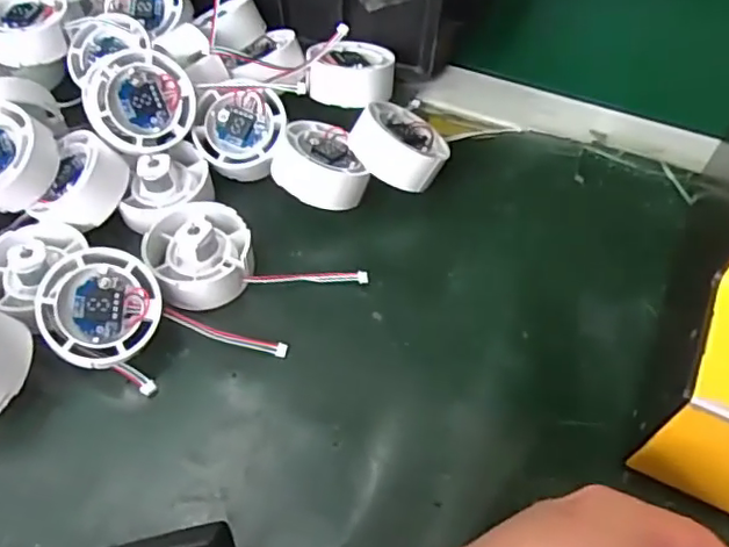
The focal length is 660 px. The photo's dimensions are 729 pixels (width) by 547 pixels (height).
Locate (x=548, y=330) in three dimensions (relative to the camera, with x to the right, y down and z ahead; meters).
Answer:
(0.091, 0.028, 0.331)

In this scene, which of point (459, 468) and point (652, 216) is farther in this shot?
point (652, 216)

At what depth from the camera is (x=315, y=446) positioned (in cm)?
30.5

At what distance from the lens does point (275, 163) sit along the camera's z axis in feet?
1.208

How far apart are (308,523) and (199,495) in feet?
0.164

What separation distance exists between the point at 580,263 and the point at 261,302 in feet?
0.561

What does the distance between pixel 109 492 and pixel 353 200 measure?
188mm

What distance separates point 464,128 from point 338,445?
219 millimetres

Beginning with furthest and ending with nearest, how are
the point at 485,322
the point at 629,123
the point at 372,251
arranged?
the point at 629,123, the point at 372,251, the point at 485,322

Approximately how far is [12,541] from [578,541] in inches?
9.11

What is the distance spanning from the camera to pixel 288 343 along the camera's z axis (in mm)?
335

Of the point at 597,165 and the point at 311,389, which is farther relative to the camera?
the point at 597,165

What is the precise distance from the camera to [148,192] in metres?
0.370

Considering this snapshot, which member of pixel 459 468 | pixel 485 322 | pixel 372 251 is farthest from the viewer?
pixel 372 251

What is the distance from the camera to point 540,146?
0.402 m

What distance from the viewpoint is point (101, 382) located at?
0.326m

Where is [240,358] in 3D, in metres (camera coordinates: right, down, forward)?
(-0.061, 0.042, 0.331)

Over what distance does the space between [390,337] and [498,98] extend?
0.196 metres

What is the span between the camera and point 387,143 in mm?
359

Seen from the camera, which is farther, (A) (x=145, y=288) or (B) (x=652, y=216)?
(B) (x=652, y=216)

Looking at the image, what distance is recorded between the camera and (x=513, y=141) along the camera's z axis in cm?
40.6

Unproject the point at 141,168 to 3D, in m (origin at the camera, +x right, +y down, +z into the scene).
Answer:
(-0.122, -0.057, 0.360)

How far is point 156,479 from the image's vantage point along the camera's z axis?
0.299 m
